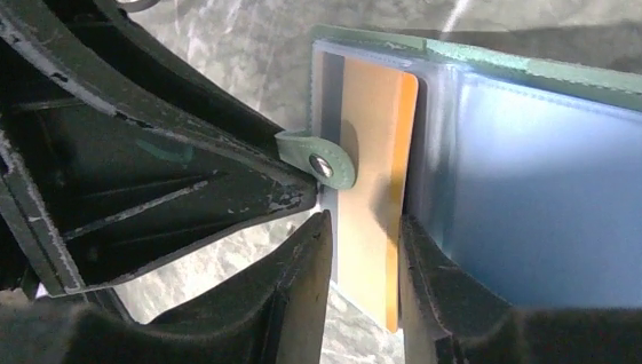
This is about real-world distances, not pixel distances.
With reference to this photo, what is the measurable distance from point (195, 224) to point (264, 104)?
7.2cm

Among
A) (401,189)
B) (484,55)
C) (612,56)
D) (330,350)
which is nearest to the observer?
(612,56)

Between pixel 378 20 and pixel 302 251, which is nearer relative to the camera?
pixel 302 251

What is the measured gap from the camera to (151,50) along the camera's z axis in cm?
16.7

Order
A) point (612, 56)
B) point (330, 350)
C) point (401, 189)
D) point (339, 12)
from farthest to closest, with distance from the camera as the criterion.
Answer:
point (330, 350), point (339, 12), point (401, 189), point (612, 56)

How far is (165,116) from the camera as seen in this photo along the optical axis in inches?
5.71

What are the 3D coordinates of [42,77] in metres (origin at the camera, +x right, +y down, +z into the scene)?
(-0.069, -0.026, 0.132)

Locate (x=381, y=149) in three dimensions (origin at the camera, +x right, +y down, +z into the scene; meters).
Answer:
(0.019, -0.010, 0.150)

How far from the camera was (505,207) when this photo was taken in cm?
12.0

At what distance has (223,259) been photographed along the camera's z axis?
299 millimetres

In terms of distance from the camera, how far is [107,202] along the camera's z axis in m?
0.158

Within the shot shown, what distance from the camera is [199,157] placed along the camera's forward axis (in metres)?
0.161

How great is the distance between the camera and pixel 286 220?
0.755 ft

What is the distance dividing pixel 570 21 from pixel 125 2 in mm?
285

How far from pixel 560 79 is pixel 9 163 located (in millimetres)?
135

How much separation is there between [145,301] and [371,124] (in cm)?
36.7

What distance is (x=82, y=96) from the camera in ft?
0.420

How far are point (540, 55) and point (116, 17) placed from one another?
12.9cm

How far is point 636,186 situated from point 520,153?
0.090ft

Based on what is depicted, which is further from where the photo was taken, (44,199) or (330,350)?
(330,350)

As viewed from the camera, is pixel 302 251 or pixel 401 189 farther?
pixel 401 189

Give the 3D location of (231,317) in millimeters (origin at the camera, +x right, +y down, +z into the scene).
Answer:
(-13, 20, 76)

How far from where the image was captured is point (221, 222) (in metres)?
0.177
